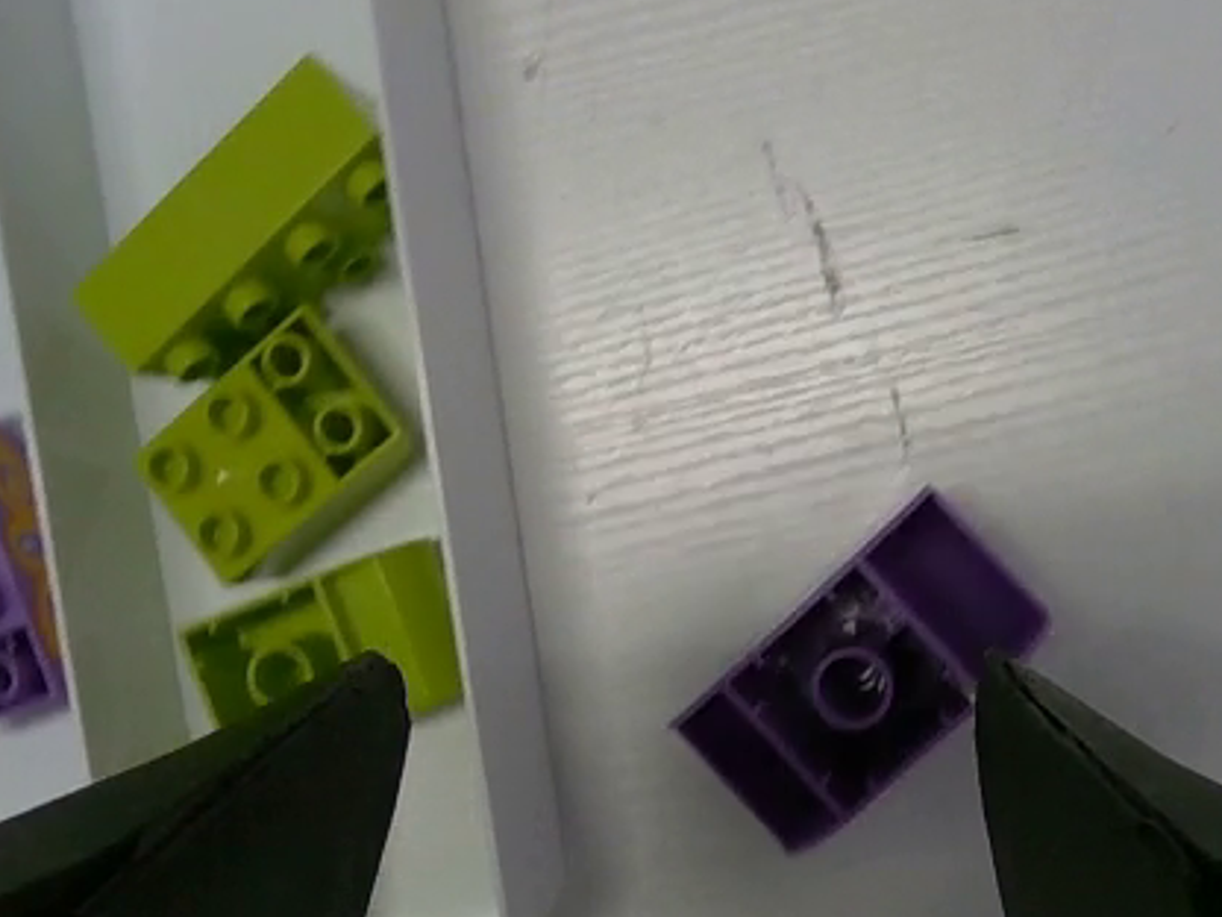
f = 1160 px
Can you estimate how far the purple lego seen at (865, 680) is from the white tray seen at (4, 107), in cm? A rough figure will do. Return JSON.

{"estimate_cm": 20}

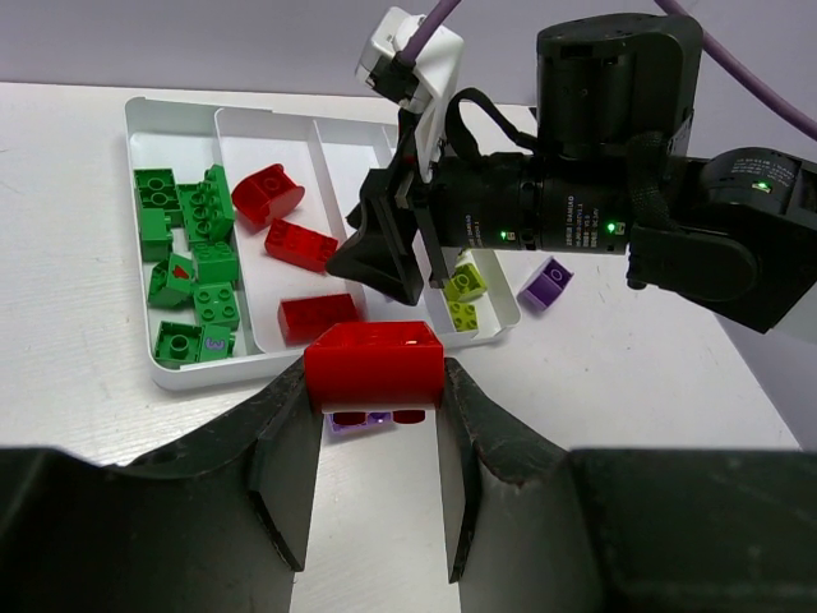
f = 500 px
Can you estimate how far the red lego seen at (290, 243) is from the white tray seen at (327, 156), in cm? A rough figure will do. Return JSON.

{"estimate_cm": 15}

